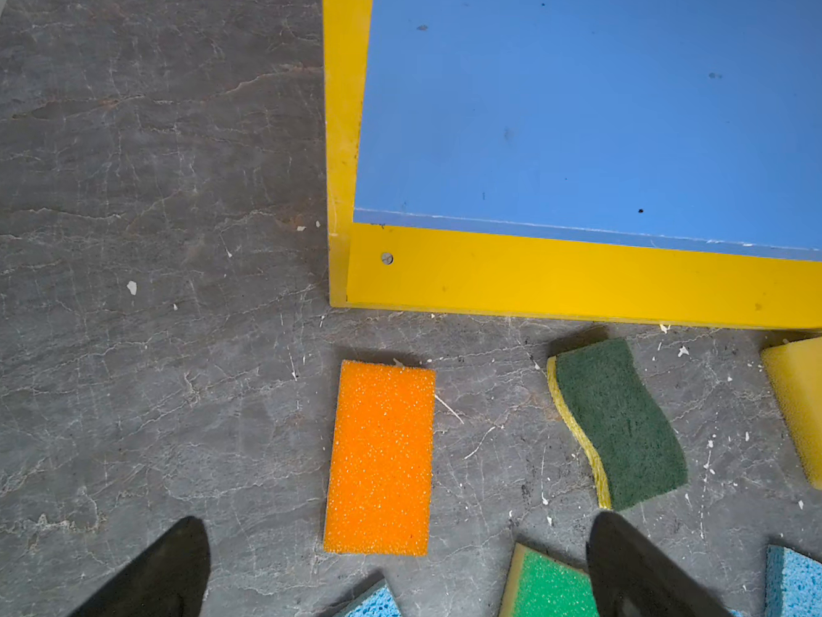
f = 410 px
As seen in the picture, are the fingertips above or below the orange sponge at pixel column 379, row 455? below
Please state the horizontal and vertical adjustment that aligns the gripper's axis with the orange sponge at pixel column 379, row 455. left by 0.6 inches, down by 4.8 inches
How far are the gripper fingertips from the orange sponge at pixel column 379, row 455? about 7.5 inches
